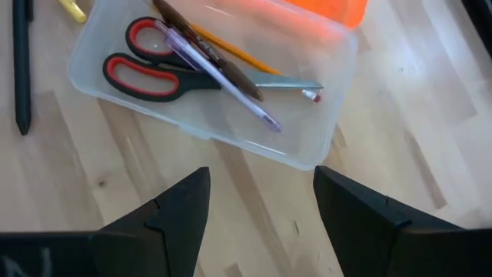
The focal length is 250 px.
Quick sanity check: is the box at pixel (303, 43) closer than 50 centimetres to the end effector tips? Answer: Yes
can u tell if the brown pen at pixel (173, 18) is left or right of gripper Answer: Looks like left.
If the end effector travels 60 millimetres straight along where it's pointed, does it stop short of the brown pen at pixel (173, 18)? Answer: Yes
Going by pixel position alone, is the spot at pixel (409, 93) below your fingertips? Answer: No.
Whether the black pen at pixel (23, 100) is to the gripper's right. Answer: No
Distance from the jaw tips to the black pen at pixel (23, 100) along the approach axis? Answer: The black pen at pixel (23, 100) is 4.2 inches ahead.
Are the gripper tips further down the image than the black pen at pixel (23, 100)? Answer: Yes.
